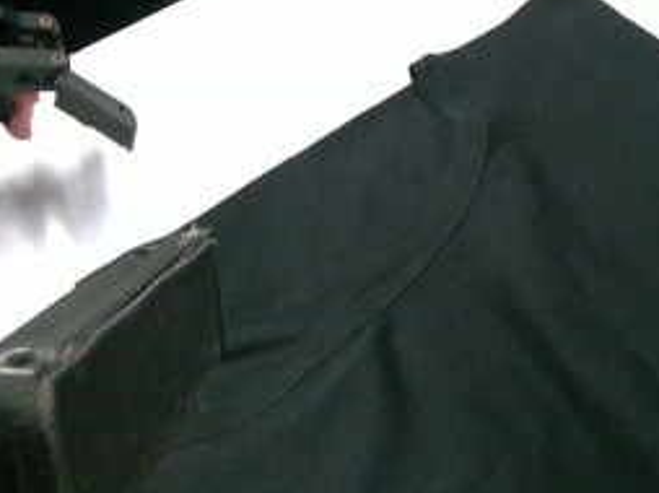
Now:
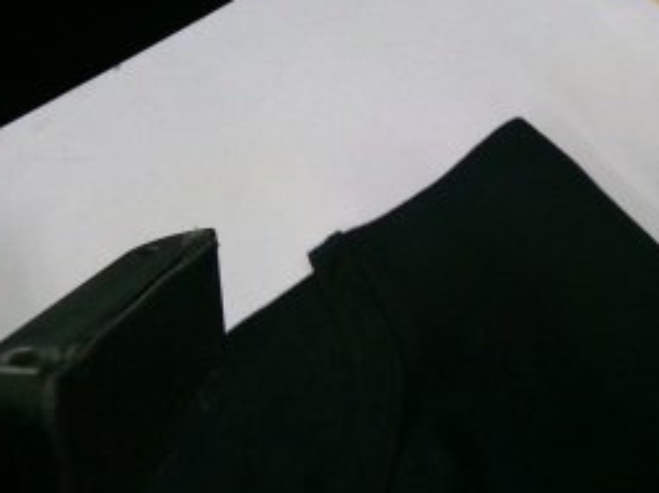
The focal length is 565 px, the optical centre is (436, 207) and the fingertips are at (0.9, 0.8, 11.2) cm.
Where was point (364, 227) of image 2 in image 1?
[449, 51]
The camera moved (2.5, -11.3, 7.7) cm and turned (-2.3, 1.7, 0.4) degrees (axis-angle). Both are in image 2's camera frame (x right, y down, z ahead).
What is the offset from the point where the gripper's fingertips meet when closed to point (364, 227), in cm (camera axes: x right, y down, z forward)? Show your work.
Match in image 1: (449, 51)
Lens distortion: small
Without the rotation = (449, 51) rotated by (2.3, -1.7, -0.4) degrees = (431, 26)
Parallax in y = 26 - 227 = -201 px
Pixels from centre = 26 - 207 = -181 px
Depth = (focal length * move down - pixels from centre * move ahead) / parallax = (565 * (-11.3) - (-181) * 7.7) / (-201) = (-6384.5 - (-1393.7)) / (-201) = -4990.8 / (-201) = 24.8 cm
Right of the camera = (x - centre x) * depth / focal length = (364 - 436) * 24.8 / 565 = -3.2 cm
Down from the camera = (y - centre y) * depth / focal length = (227 - 207) * 24.8 / 565 = 0.9 cm
Offset = (right, down, depth) - fingertips = (-3.2, 0.9, 24.8) - (0.9, 0.8, 11.2) = (-4.1, 0.1, 13.6) cm
Would the fingertips close on that exact spot? no
